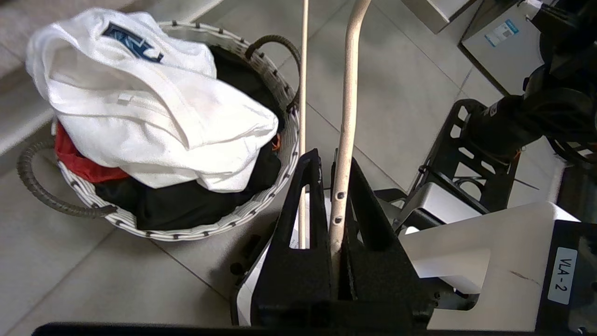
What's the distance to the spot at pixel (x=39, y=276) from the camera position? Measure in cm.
61.1 cm.
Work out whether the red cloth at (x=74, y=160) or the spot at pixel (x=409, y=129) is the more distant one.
The spot at pixel (x=409, y=129).
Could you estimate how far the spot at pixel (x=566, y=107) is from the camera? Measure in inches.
15.5 in.
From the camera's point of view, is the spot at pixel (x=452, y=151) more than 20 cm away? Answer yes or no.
Yes.
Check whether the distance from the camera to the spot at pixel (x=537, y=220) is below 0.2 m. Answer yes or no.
No.
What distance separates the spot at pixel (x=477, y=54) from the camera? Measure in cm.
132.8 cm.
